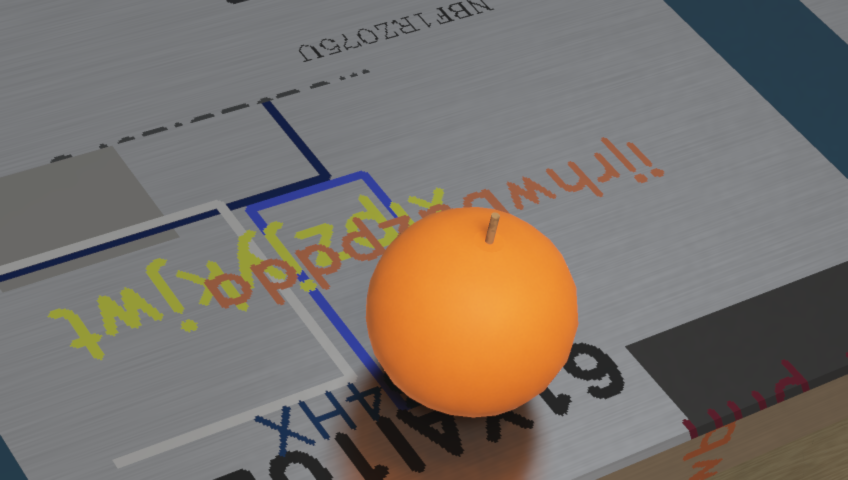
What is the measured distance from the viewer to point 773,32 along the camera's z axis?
0.81 m

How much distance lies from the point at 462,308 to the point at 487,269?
1.4 cm

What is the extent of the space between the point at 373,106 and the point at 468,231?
0.13m

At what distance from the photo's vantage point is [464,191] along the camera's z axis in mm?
717

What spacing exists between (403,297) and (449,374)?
0.083 ft

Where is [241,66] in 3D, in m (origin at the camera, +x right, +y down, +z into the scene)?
(-0.063, -0.060, 0.745)

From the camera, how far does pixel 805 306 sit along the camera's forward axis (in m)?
0.70

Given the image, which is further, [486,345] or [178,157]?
[178,157]

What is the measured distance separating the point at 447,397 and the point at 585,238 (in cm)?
11.3

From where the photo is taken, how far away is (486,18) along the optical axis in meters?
0.79

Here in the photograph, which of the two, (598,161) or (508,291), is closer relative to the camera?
(508,291)

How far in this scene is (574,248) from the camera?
705 mm

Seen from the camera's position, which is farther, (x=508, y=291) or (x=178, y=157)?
(x=178, y=157)

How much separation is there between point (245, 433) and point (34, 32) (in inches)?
7.50

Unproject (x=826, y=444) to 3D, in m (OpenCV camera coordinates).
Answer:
(0.323, 0.164, 1.733)

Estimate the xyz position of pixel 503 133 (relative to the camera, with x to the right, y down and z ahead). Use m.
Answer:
(0.027, -0.037, 0.741)

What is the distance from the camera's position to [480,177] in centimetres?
72.3

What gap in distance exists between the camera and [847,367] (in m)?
0.69

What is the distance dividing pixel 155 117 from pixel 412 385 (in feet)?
0.51

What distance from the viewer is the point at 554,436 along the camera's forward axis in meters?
0.64

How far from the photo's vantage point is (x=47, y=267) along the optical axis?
661 mm
